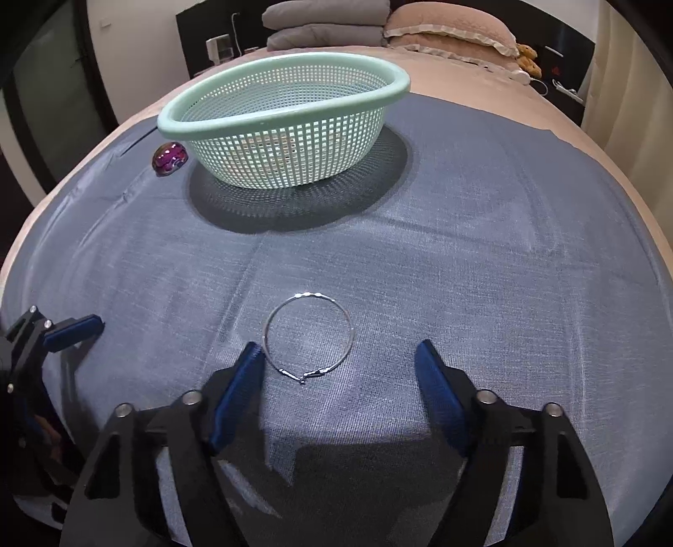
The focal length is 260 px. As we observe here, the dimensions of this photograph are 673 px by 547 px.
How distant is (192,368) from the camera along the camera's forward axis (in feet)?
0.37

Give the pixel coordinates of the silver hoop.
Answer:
[309, 337]

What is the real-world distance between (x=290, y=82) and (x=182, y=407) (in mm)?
309

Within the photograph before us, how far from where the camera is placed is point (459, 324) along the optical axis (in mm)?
121

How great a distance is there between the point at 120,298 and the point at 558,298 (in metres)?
0.30

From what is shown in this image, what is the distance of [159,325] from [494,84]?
0.85m

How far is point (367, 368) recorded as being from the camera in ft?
0.37

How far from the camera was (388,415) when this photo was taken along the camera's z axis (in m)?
0.10

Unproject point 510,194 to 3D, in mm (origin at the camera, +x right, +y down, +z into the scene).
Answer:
(148, -73, 174)

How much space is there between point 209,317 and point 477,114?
404 millimetres

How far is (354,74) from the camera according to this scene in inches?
7.97

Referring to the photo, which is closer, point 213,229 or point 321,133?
point 321,133

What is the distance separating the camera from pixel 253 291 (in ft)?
0.45

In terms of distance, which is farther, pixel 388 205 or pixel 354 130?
pixel 388 205

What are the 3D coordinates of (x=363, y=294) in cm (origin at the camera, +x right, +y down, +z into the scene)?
(1.4, 0.7, 13.4)

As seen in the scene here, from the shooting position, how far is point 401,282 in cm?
13.6

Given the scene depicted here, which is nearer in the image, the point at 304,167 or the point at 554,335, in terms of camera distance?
the point at 554,335

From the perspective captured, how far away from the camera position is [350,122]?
0.13m
